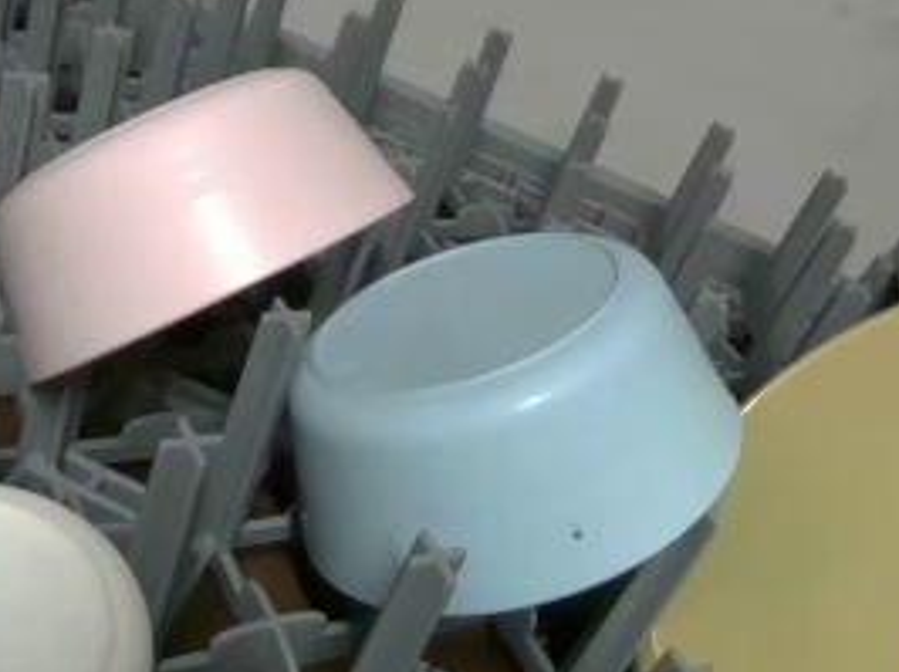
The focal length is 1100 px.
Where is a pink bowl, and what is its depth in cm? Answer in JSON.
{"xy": [207, 211], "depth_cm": 25.7}
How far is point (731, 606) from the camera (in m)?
0.27
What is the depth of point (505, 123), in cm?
61.7
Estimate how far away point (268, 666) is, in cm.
26.6
